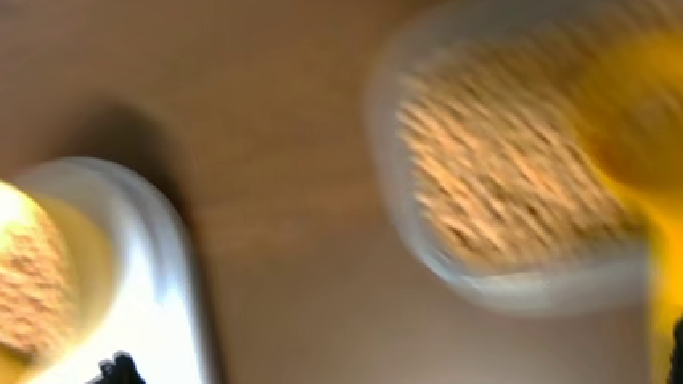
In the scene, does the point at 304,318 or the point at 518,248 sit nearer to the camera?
the point at 518,248

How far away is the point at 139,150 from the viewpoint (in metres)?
0.358

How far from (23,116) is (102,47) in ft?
0.272

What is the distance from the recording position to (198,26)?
346 mm

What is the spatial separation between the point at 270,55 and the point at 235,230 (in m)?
0.109

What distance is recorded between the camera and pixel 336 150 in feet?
0.999

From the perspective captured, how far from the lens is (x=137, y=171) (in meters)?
0.357

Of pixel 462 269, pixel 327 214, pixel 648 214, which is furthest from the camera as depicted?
pixel 327 214

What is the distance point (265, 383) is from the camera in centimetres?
31.3

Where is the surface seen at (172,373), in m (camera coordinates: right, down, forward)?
(-0.097, 0.106, 0.311)

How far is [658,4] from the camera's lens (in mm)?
201

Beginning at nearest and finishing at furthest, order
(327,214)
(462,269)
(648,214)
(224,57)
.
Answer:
(648,214) → (462,269) → (327,214) → (224,57)

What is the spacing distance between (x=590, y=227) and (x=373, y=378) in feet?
0.488

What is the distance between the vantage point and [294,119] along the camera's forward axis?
316mm

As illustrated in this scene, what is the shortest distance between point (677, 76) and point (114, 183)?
29.8 centimetres

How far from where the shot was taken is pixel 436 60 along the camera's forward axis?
0.725 feet

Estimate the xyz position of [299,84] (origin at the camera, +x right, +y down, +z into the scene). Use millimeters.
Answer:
(-24, -64, 316)

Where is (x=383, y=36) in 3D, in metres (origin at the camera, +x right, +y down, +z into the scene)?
(0.025, -0.089, 0.298)

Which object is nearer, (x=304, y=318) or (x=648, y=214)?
(x=648, y=214)

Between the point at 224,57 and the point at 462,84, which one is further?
the point at 224,57

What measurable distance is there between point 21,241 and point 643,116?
0.337 meters

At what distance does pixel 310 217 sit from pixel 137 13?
18.9cm

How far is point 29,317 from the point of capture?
313mm
